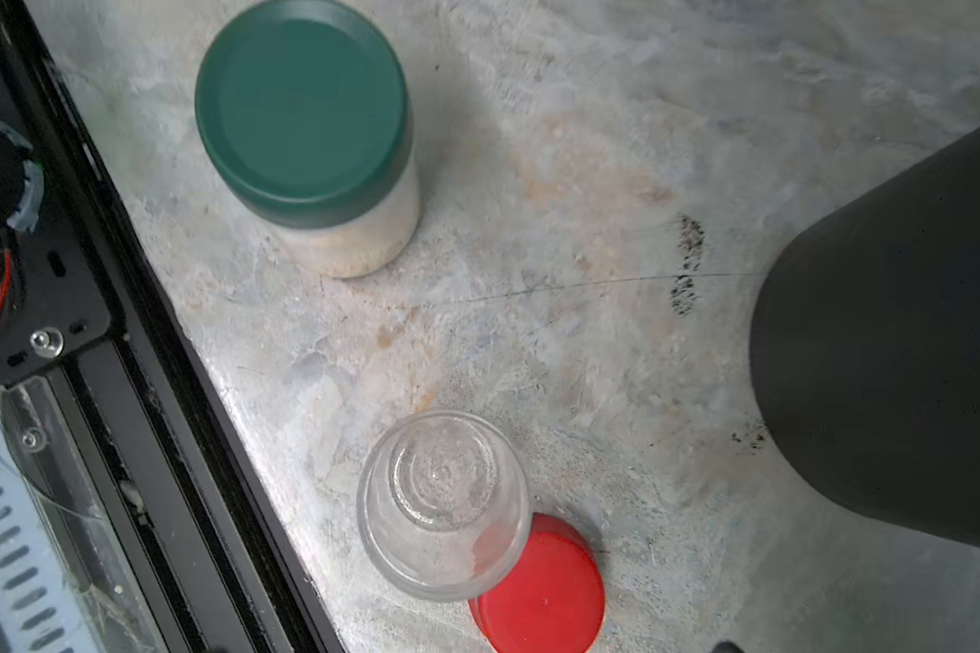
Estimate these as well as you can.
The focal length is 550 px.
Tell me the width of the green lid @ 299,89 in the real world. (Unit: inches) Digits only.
3.1

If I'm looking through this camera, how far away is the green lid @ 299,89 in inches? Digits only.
8.4

